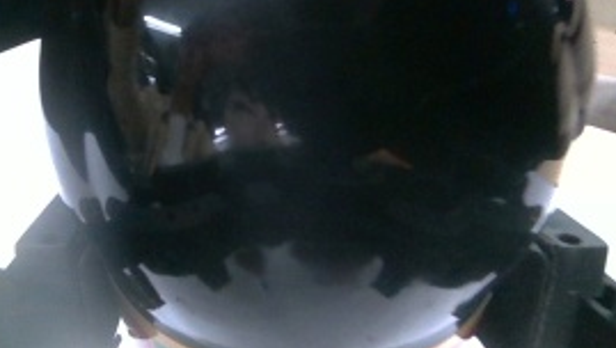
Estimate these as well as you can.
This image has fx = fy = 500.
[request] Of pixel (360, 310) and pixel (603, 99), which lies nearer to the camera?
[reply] Comparing pixel (360, 310) and pixel (603, 99), the smaller distance from the camera belongs to pixel (360, 310).
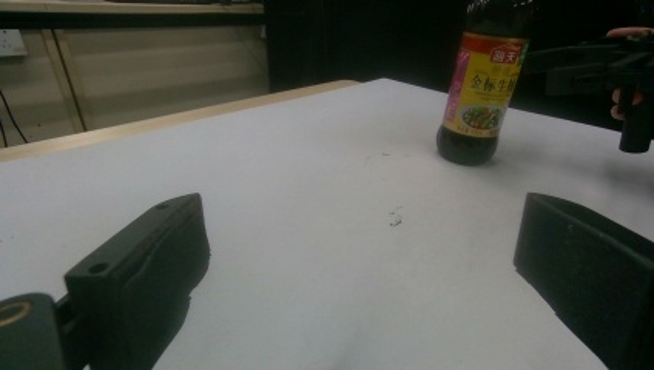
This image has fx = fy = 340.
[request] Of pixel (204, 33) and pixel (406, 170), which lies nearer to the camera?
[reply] Comparing pixel (204, 33) and pixel (406, 170), the smaller distance from the camera belongs to pixel (406, 170).
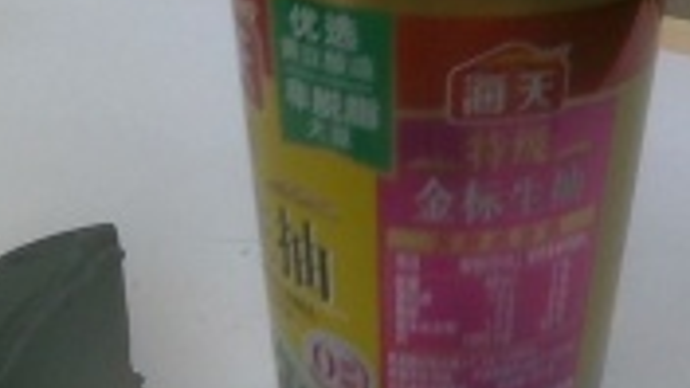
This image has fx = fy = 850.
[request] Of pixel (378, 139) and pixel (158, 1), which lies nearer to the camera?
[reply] Comparing pixel (378, 139) and pixel (158, 1), the smaller distance from the camera belongs to pixel (378, 139).
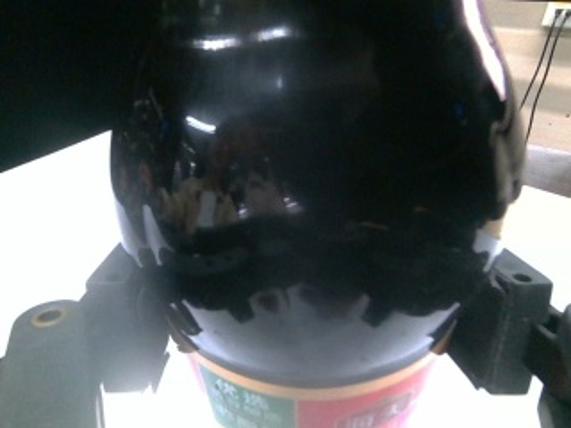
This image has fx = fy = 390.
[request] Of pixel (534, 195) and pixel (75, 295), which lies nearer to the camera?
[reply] Comparing pixel (534, 195) and pixel (75, 295), the smaller distance from the camera belongs to pixel (75, 295).
